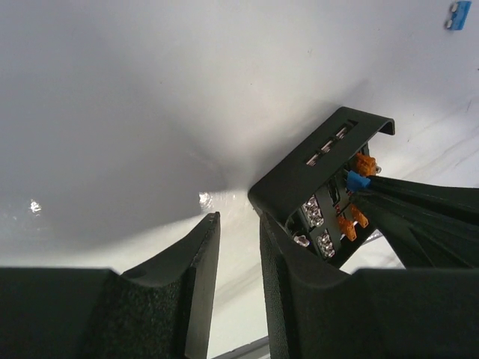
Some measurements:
Query: In which lateral direction, left or right, does the blue fuse at 459,20 sit relative to the gripper?
Result: Right, judging by the image.
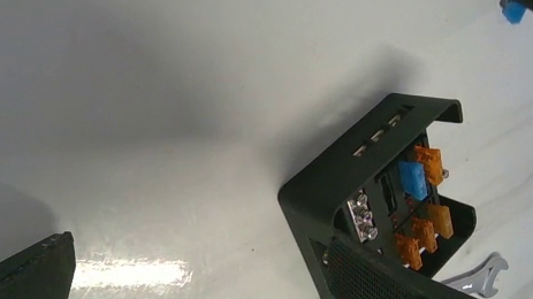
Query: In which lateral direction, left or right, does the blue fuse at 411,170 sit relative to the gripper?
Result: Right, judging by the image.
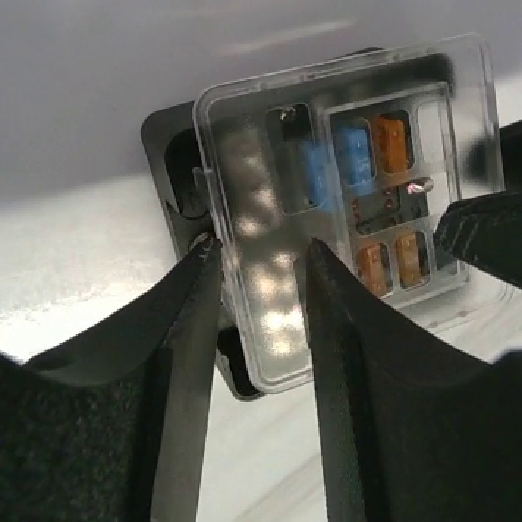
Query: In which lateral direction, left or right, does the blue fuse at 354,147 sit relative to the gripper?
Result: Right, judging by the image.
